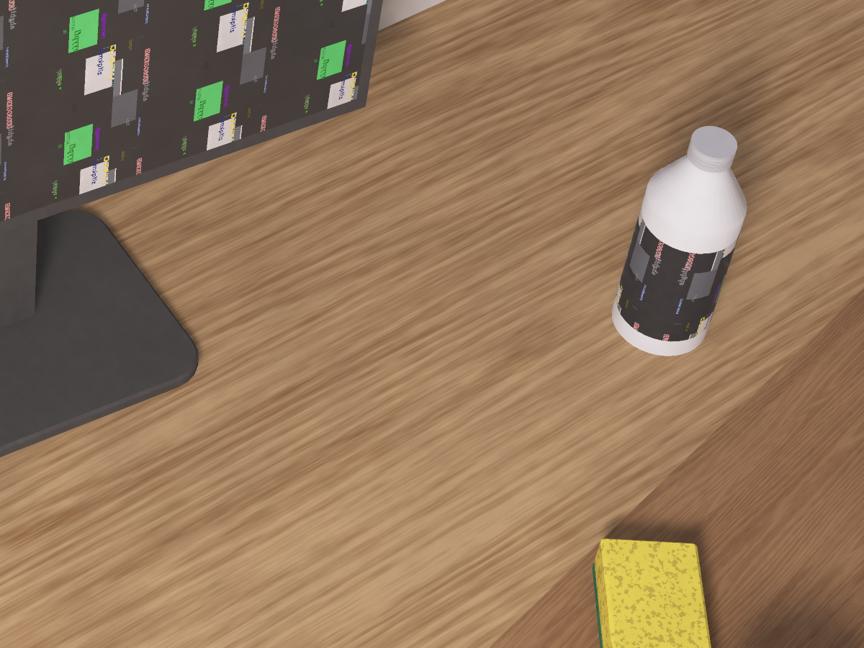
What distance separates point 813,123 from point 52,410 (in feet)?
2.11

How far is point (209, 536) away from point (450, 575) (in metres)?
0.15

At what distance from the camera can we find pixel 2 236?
60.26 inches

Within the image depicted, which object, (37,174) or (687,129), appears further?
(687,129)

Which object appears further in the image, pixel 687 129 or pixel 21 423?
pixel 687 129

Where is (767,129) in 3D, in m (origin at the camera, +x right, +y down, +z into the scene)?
(0.252, -0.146, 1.844)

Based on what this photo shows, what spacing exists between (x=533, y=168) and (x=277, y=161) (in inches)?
7.36

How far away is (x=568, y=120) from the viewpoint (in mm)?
1820

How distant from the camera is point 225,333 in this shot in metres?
1.63

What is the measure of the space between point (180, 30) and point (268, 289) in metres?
0.24

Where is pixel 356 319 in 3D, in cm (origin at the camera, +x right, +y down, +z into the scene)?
(-5.1, -0.3, 165.5)

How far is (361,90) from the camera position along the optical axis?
1.62 m

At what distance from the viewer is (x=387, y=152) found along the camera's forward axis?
69.66 inches

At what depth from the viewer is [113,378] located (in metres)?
1.58

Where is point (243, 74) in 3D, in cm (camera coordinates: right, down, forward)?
(-11.9, -15.7, 153.9)

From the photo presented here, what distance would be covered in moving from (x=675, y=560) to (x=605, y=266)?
28.1cm

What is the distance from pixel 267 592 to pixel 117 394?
0.17 meters

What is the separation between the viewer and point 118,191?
5.083 ft

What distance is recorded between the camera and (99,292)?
1.62 m

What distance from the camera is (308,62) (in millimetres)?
1568
